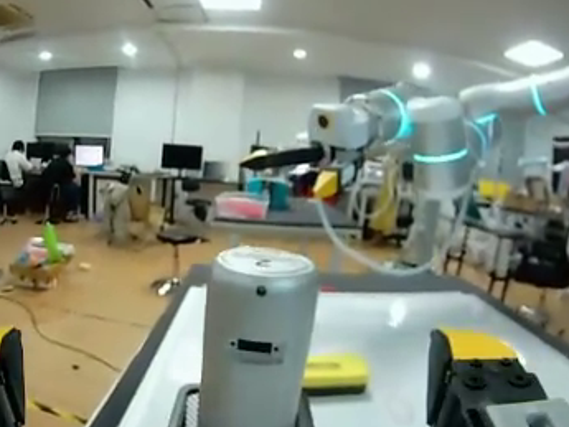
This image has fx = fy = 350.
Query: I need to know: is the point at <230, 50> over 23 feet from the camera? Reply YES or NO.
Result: NO
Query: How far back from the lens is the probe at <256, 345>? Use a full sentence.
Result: Seen from the camera, the probe at <256, 345> lies at a depth of 0.4 feet.
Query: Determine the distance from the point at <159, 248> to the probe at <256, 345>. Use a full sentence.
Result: The Euclidean distance from the point at <159, 248> to the probe at <256, 345> measures 12.1 feet.
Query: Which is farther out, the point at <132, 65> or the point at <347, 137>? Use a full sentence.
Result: Between the point at <132, 65> and the point at <347, 137>, the object deeper in the scene is the point at <132, 65>.
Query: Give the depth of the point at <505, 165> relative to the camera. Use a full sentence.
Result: The point at <505, 165> sits 13.8 feet from the camera.
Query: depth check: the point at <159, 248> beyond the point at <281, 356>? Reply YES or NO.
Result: YES
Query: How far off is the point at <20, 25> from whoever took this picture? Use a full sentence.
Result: In this image, the depth of the point at <20, 25> is roughly 9.3 feet.
